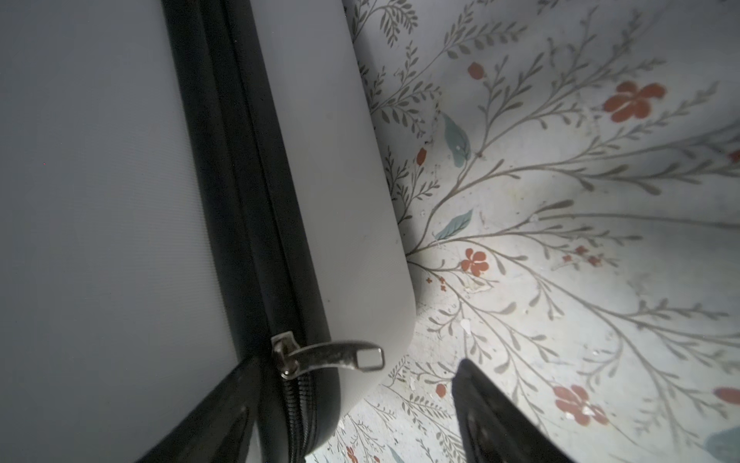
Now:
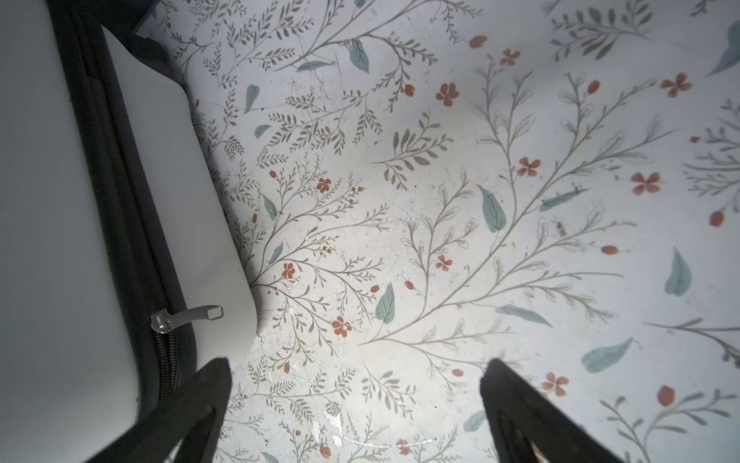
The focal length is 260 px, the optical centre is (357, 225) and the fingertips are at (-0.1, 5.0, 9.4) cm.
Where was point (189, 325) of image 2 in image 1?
[331, 372]
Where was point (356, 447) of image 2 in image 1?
out of view
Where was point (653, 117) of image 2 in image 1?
out of view
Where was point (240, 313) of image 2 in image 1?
[395, 314]
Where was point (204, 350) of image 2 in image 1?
[347, 401]
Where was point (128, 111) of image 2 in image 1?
out of view
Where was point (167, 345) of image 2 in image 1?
[296, 395]
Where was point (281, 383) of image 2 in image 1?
[430, 404]
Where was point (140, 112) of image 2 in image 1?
out of view
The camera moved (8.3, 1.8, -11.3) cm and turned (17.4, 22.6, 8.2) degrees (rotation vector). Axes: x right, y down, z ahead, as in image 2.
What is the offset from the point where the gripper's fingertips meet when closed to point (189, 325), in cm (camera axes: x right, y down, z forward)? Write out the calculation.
Match in image 1: (331, 372)
Lens distortion: small
Without the rotation = (331, 372) rotated by (-17.4, -22.6, -8.2) degrees = (230, 549)
Parallax in y = 549 - 325 = 224 px
Pixels from centre = 549 - 225 = 324 px
Depth = (focal length × move down - pixels from centre × move ahead) / parallax = (260 × 1.8 - 324 × (-11.3)) / 224 = (468 - (-3661.2)) / 224 = 4129.2 / 224 = 18.4 cm
Right of the camera ≈ -11.9 cm
Down from the camera ≈ 6.6 cm
From the fingertips = (right, down, depth) - fingertips = (-11.9, 6.6, 18.4) - (-0.1, 5.0, 9.4) = (-11.8, 1.6, 9.0) cm
Between the fingers? no
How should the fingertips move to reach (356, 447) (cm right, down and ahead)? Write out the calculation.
Match in image 1: out of view, so can't triangulate
Estimated depth ≈ 23.6 cm
Right of the camera ≈ 0.0 cm
Down from the camera ≈ 18.9 cm
From the fingertips = (right, down, depth) - fingertips = (0.0, 18.9, 23.6) - (-0.1, 5.0, 9.4) = (0.1, 13.9, 14.2) cm
Between the fingers? no
